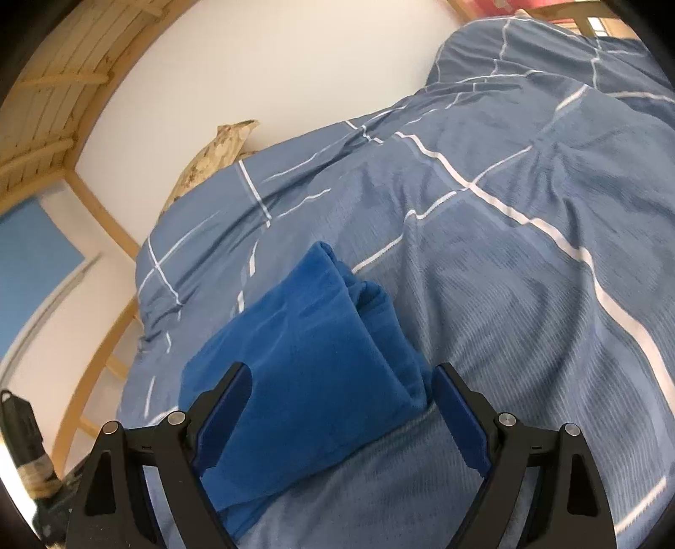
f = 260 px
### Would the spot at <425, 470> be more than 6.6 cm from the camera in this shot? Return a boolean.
True

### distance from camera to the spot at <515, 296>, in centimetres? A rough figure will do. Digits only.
13

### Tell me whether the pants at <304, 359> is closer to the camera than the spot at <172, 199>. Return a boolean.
True

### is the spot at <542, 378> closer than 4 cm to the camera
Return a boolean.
False

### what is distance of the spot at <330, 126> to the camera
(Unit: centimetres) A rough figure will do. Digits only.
66

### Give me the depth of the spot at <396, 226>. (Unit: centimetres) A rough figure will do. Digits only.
24

